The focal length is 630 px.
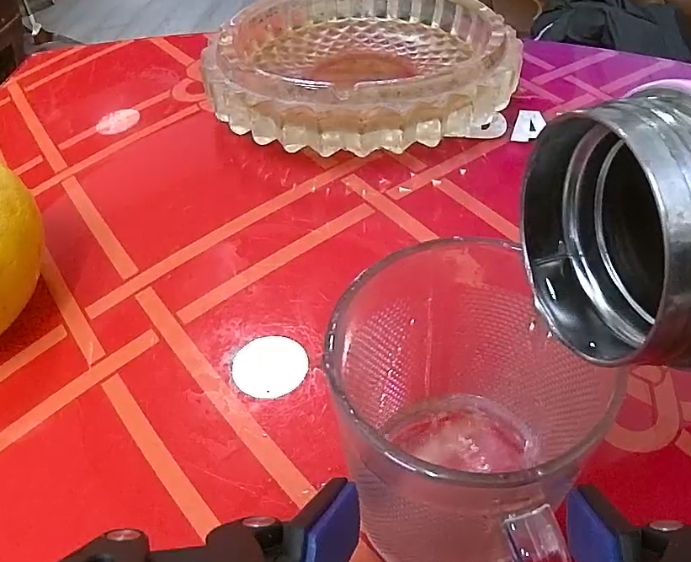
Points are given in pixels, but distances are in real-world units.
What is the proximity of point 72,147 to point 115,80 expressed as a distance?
0.283 feet

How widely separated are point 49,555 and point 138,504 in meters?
0.042

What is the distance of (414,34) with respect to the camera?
40.8 cm

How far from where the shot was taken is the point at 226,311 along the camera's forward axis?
27.4cm

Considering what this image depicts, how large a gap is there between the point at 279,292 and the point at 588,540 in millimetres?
195

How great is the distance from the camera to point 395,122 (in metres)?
0.309

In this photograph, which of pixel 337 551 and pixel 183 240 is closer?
pixel 337 551

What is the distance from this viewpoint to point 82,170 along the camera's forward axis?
0.357 meters

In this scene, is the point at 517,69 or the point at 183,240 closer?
the point at 183,240

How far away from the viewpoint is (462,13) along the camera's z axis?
15.16 inches

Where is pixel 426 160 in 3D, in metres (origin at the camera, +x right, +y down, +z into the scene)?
(0.043, -0.066, 0.340)

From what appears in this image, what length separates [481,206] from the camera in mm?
312

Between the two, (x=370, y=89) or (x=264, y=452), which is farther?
(x=370, y=89)

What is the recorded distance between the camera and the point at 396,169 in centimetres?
33.5

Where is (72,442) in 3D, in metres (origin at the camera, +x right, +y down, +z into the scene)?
(-0.113, 0.061, 0.233)

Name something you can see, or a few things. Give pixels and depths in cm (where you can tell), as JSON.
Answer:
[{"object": "cut-glass ashtray", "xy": [362, 65]}, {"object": "red table", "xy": [44, 422], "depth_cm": 24.0}, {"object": "glass mug", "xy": [465, 422]}]

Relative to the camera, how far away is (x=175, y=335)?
266mm

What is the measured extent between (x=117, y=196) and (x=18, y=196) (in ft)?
0.276
